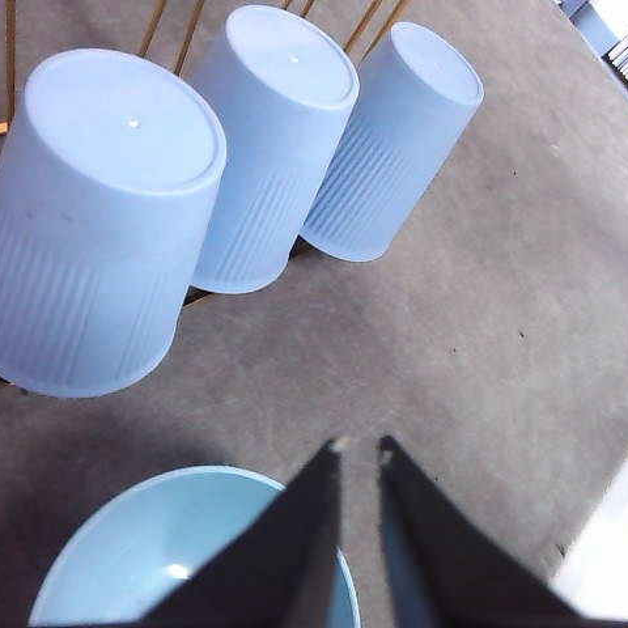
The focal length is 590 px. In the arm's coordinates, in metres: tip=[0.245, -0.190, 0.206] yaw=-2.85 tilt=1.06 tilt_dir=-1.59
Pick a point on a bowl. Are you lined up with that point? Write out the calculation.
Bowl: pixel (182, 564)
Going straight down, the gripper lands at: (158, 609)
Gap right in the picture ≈ 0.005 m
Gap up in the picture ≈ 0.015 m
Picture right, in the arm's axes = (cos(yaw), sin(yaw)) = (cos(-2.85), sin(-2.85)) = (-0.958, -0.287)
Picture up, in the arm's axes = (-sin(yaw), cos(yaw)) = (0.287, -0.958)
Move = gap right · picture right + gap up · picture up = 0.005 · (-0.958, -0.287) + 0.015 · (0.287, -0.958) = (0.000, -0.016) m
New position = tip + move = (0.245, -0.190) + (0.000, -0.016) = (0.245, -0.206) m
Length of the move = √(0.000² + (-0.016)²) = 0.016 m
Lined up (within 0.02 m)? 0.016 < 0.02, so yes
